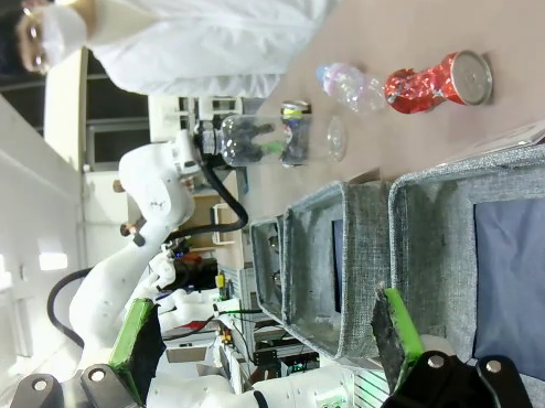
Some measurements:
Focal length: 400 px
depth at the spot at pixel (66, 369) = 369 cm
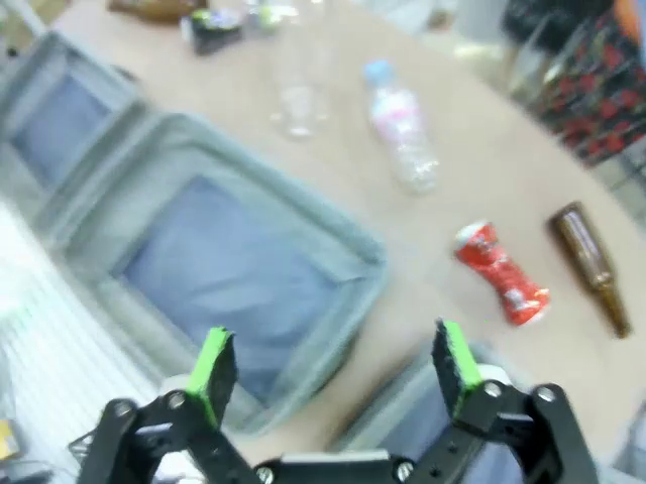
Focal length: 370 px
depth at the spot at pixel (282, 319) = 40 cm
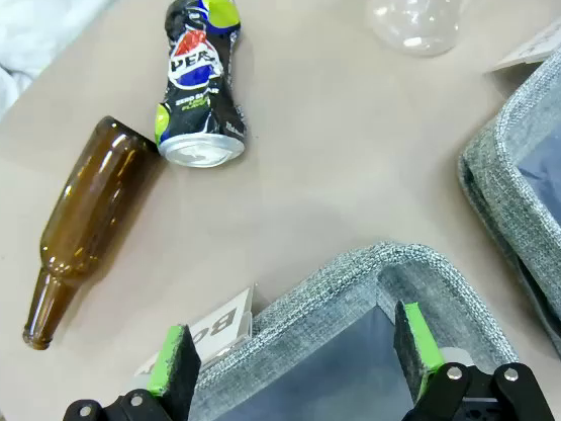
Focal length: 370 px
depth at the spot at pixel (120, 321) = 26 cm
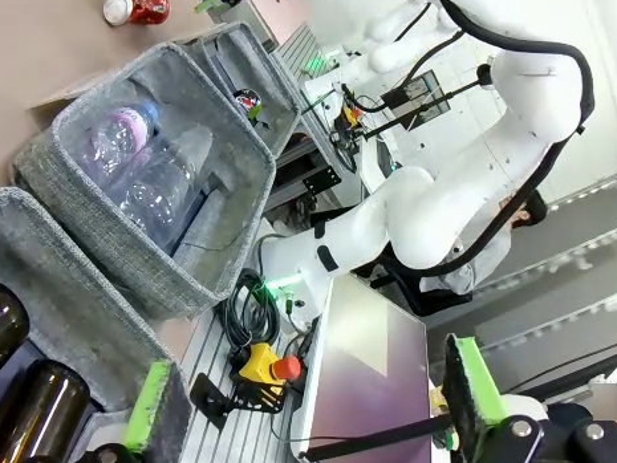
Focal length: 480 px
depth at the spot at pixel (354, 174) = 217 cm
